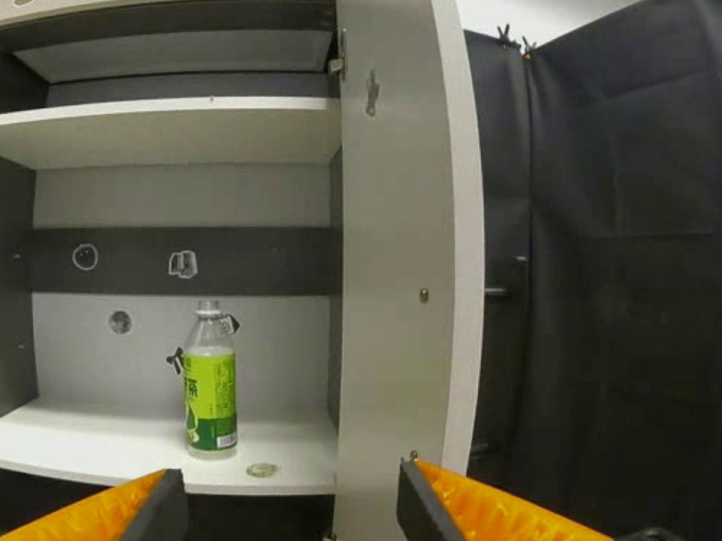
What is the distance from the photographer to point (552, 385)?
1123 millimetres

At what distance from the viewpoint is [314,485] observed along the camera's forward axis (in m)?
0.45

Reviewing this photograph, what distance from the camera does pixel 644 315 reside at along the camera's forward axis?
0.89 m

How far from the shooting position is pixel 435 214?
221 millimetres

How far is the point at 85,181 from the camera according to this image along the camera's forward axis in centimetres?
65.0

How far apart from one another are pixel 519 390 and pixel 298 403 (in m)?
0.75

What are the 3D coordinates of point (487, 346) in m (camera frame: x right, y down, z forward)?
(0.342, 0.229, 1.191)

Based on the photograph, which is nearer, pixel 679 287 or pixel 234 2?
pixel 234 2

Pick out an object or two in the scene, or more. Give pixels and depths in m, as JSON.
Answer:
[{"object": "green label", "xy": [210, 381], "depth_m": 0.492}]

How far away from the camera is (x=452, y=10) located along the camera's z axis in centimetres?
19.9

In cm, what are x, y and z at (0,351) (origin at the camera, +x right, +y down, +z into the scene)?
(-50.8, 13.7, 50.6)

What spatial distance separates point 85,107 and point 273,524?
721 millimetres

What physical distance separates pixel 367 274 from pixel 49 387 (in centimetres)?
63.7

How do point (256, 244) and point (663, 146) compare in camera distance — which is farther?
point (663, 146)

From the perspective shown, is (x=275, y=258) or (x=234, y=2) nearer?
(x=234, y=2)

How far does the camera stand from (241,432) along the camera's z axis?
60.8cm

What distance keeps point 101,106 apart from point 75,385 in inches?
21.19

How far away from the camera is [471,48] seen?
120.6cm
